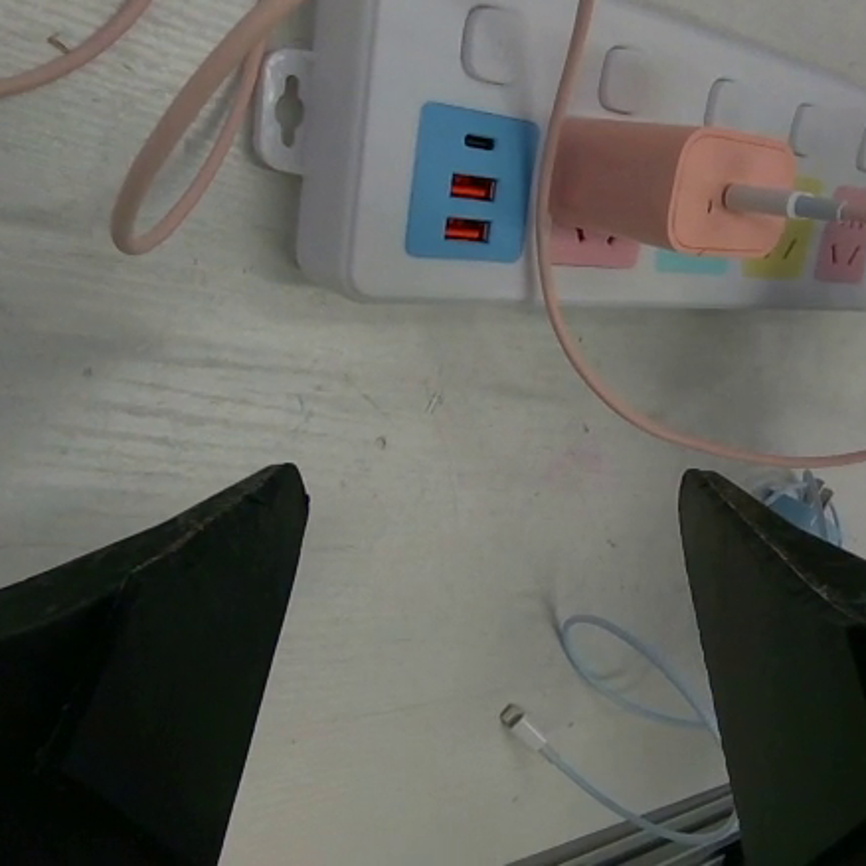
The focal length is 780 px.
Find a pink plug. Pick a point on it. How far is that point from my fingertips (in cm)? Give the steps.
Where the fingertips would meet: pixel (489, 486), depth ≈ 14.9 cm
Pink plug: pixel (647, 182), depth ≈ 16.7 cm
Ahead = object depth - fingertip depth = 16.7 - 14.9 = 1.8 cm
Right of the fingertips ≈ 3.3 cm
Down from the fingertips ≈ -6.3 cm
Straight-line distance = √(ahead² + right² + down²) = √(1.8² + 3.3² + (-6.3)²) = 7.3 cm
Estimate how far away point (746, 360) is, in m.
0.324
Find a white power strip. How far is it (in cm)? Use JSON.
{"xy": [428, 84], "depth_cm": 16.6}
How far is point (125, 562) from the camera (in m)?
0.095
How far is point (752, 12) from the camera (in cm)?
26.1
